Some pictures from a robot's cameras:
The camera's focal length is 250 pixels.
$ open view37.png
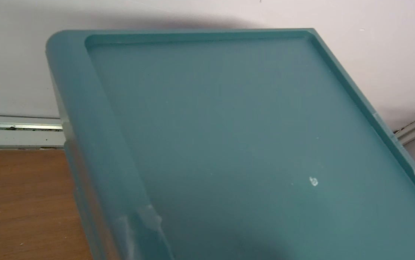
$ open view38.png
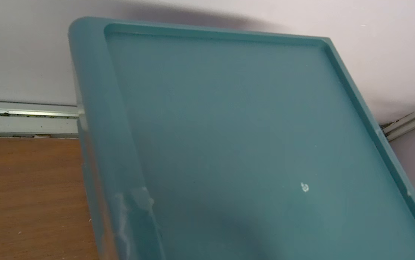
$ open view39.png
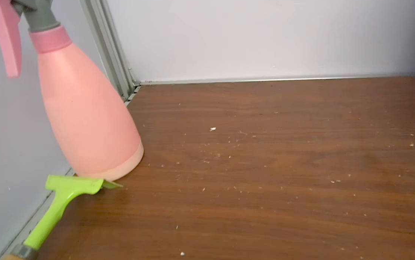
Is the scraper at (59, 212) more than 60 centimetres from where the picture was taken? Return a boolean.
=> False
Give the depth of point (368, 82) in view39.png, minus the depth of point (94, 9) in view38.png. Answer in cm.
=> 14.9
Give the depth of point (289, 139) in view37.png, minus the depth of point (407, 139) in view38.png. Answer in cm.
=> -43.8
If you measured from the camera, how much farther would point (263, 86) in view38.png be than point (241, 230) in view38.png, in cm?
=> 4.7
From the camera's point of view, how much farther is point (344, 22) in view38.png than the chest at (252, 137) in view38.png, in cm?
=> 16.0
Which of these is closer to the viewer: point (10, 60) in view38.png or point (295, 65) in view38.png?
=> point (295, 65) in view38.png
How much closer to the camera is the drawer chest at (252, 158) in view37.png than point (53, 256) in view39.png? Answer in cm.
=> 10.4
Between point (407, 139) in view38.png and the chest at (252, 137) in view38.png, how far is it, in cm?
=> 63.4
